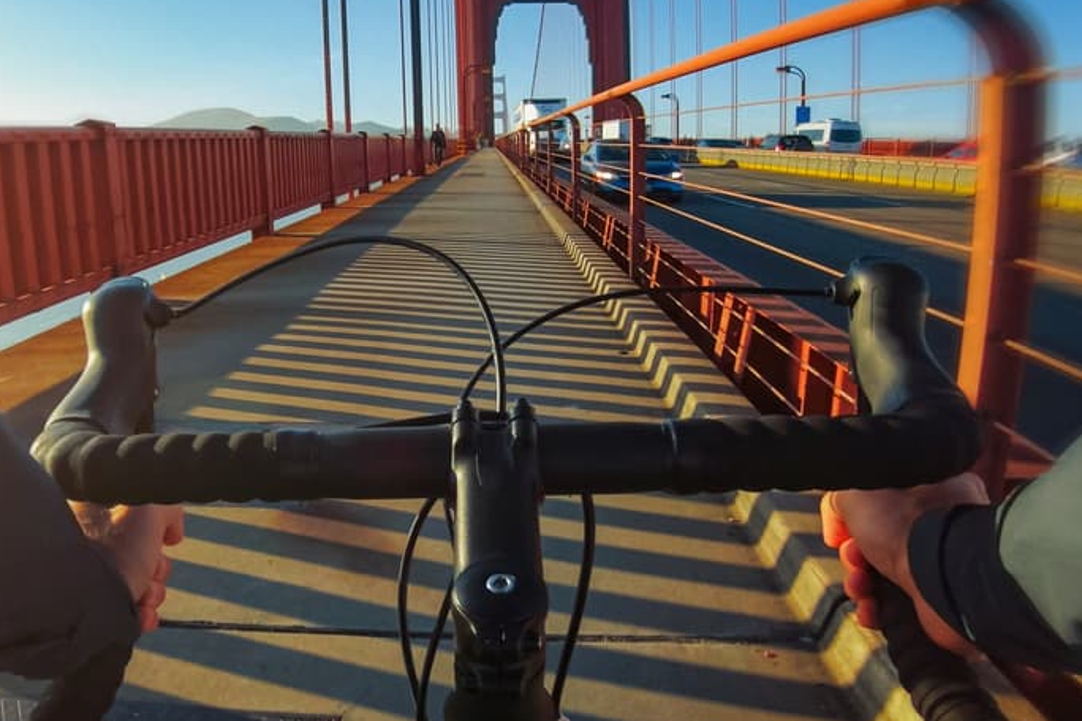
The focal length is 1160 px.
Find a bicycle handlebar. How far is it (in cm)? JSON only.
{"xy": [571, 467], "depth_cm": 52.3}
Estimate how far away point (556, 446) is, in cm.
52.4
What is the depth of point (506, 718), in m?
0.486
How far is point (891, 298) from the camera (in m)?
0.599
